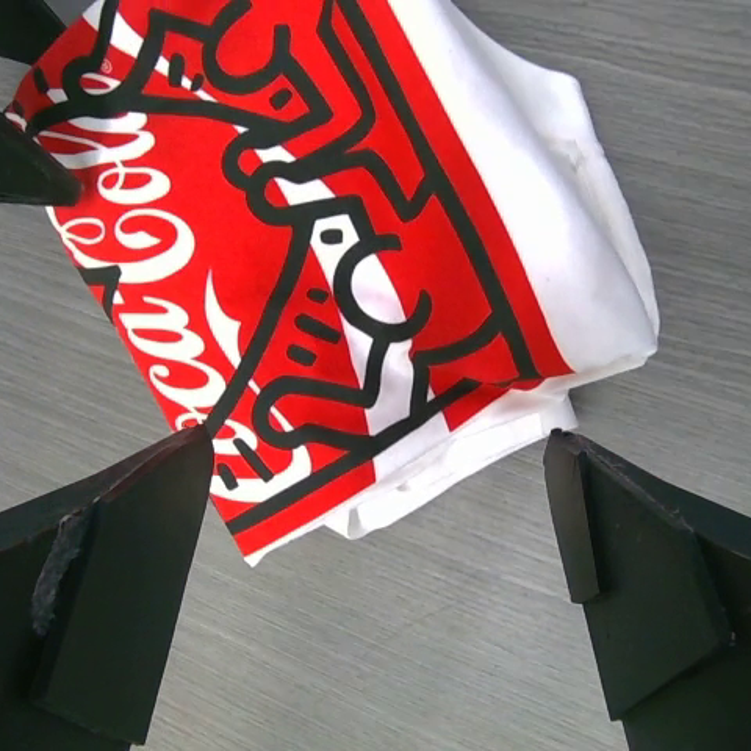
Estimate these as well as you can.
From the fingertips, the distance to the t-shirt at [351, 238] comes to 120 mm.
